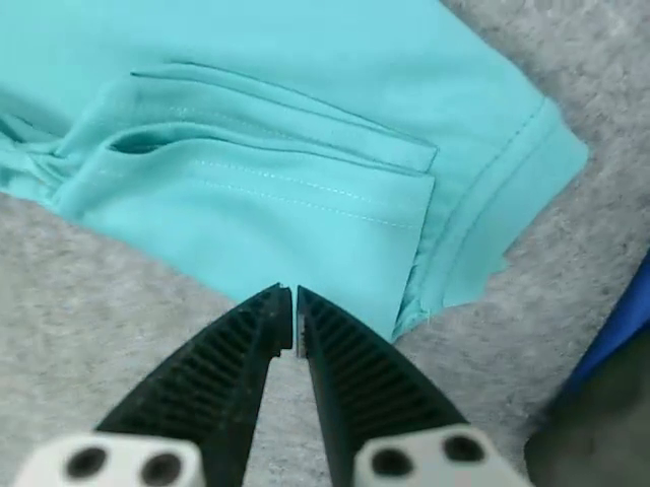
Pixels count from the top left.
Query: From pixel [298, 244], how far is pixel [516, 273]?
a: 8.9 cm
b: 15.2 cm
Result: a
Query: depth from camera for pixel [59, 296]
a: 33.8 cm
b: 19.5 cm
Result: b
Query: What is the direct line distance between pixel [449, 263] and pixel [586, 410]?
a: 2.5 cm
b: 4.4 cm
c: 7.7 cm
d: 13.6 cm
Result: c
Query: Work out which of pixel [516, 273] and pixel [586, 123] is closer to the camera.
a: pixel [516, 273]
b: pixel [586, 123]
Result: b
Query: If I'm looking through this camera, how far away is pixel [298, 244]?
a: 10.7 cm
b: 17.5 cm
Result: b
Query: Taking depth into account, what's the distance between pixel [59, 296] and pixel [276, 268]?
a: 1.2 cm
b: 2.4 cm
c: 9.5 cm
d: 4.8 cm
Result: c
Query: What is the distance between the camera and pixel [586, 410]?
a: 9.7 cm
b: 5.3 cm
c: 17.8 cm
d: 32.5 cm
Result: c
Query: Depth reading at pixel [276, 268]?
a: 32.3 cm
b: 17.9 cm
Result: b
